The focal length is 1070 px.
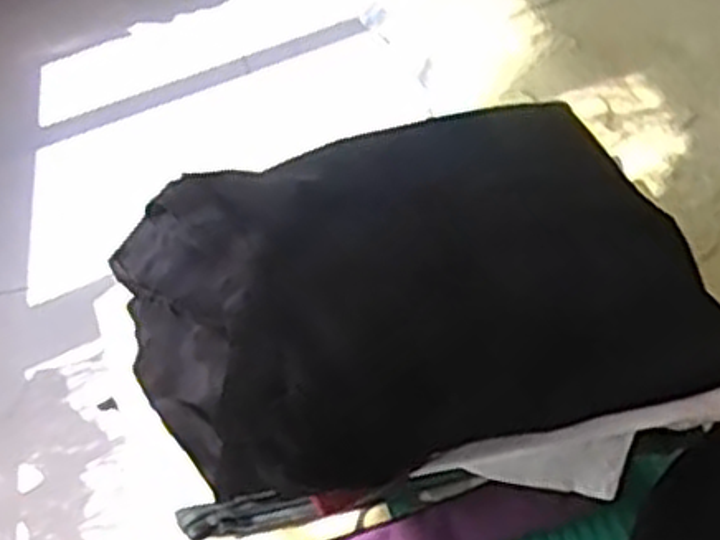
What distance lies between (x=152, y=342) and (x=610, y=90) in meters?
0.648

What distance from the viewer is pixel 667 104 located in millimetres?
1098

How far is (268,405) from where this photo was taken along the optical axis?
55.7 cm

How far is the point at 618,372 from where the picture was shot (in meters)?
0.601

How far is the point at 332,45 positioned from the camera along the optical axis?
2.142m

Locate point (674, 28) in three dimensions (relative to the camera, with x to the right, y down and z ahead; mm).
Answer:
(335, -257, 1186)

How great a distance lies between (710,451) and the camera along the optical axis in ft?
2.243

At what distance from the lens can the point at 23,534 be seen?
4.231ft

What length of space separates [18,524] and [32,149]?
80.5 centimetres

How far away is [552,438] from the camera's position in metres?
0.604

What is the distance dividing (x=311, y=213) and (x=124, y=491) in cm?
82.7

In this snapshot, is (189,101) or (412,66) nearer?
(412,66)

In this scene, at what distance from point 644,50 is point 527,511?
0.677 metres

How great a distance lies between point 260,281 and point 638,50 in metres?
0.708

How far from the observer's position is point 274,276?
609mm

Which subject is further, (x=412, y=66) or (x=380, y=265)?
(x=412, y=66)

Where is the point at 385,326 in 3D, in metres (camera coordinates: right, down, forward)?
(0.014, 0.031, 0.590)

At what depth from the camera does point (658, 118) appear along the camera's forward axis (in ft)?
3.547

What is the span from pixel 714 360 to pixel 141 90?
1582 millimetres

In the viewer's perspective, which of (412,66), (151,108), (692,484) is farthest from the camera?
(151,108)

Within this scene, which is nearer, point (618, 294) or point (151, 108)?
point (618, 294)

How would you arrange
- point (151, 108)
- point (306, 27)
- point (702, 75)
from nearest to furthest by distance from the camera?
point (702, 75), point (151, 108), point (306, 27)

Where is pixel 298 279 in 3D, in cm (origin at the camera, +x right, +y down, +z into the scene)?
(-3.5, 0.6, 60.4)
